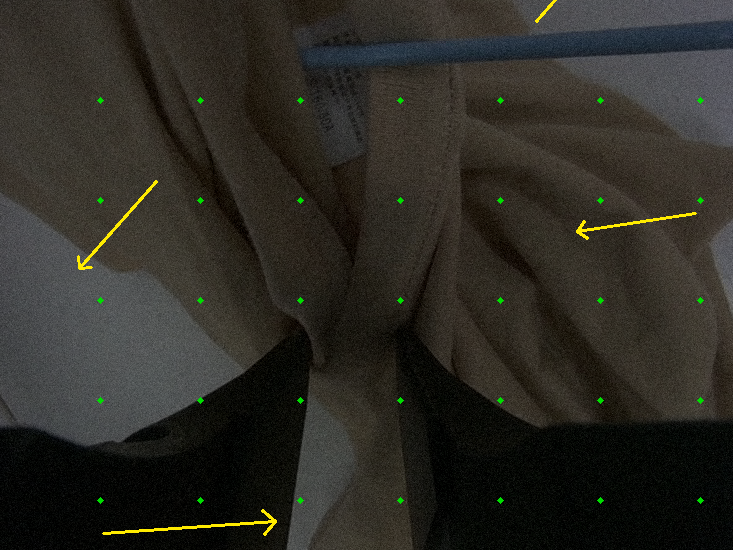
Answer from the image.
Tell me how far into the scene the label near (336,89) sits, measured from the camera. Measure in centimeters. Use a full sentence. The range from the camera to the label near (336,89) is 12 cm.
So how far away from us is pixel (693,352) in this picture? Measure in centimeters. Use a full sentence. Along the camera's viewing axis, pixel (693,352) is 16 cm out.
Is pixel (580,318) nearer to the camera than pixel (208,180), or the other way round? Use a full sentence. Pixel (208,180) and pixel (580,318) differ in depth, and the closer of them is pixel (208,180).
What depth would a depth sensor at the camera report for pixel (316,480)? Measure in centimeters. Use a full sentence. The camera is separated from pixel (316,480) by 25 cm.
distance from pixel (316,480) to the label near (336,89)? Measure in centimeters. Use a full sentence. The segment joining pixel (316,480) and the label near (336,89) has a length of 20 cm.
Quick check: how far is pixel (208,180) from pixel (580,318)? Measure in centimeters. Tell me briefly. Straight-line distance, pixel (208,180) to pixel (580,318): 14 cm.
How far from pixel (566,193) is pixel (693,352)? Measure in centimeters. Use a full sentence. The real-world distance between pixel (693,352) and pixel (566,193) is approximately 7 cm.
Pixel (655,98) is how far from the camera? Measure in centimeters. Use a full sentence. From the look of it, pixel (655,98) is 23 cm from the camera.
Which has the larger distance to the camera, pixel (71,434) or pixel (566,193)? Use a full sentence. Given pixel (71,434) and pixel (566,193), the farther one from the lens is pixel (71,434).
